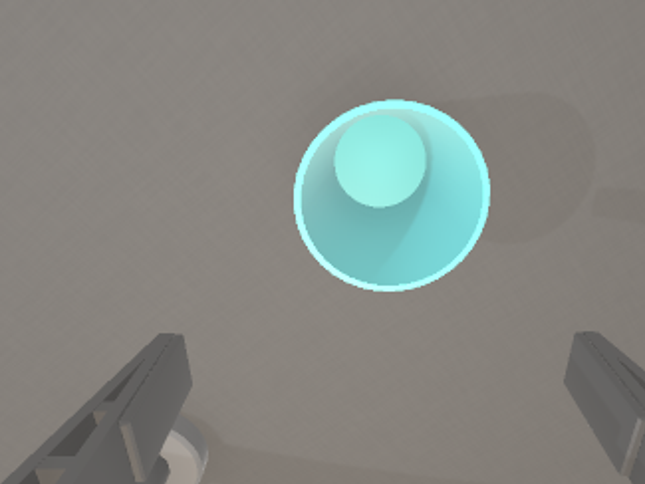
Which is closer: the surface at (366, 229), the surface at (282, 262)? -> the surface at (366, 229)
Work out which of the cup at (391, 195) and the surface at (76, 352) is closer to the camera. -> the cup at (391, 195)
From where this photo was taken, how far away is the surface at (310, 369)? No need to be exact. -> about 35 centimetres
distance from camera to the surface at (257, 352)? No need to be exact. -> about 35 centimetres
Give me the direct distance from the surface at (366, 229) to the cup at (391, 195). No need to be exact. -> about 4 centimetres
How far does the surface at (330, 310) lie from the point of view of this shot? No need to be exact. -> about 34 centimetres
